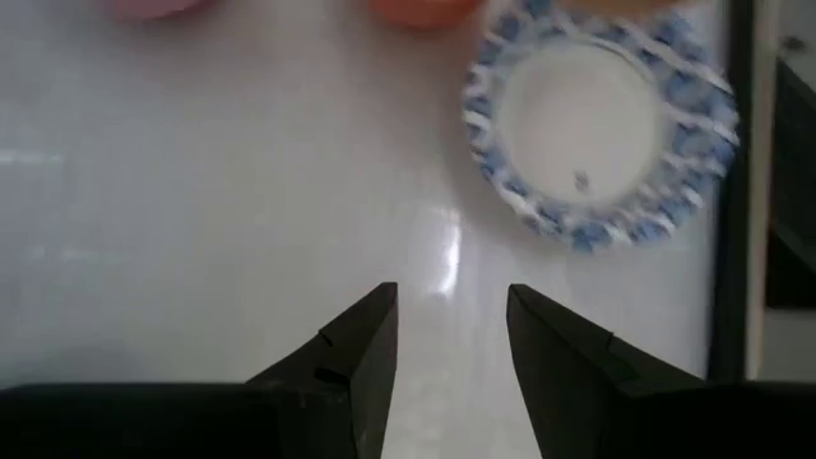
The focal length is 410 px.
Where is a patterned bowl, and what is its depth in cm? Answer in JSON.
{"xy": [599, 128], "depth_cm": 33.2}
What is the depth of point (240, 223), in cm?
31.3
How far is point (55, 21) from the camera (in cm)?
31.8
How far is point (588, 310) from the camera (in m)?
0.336
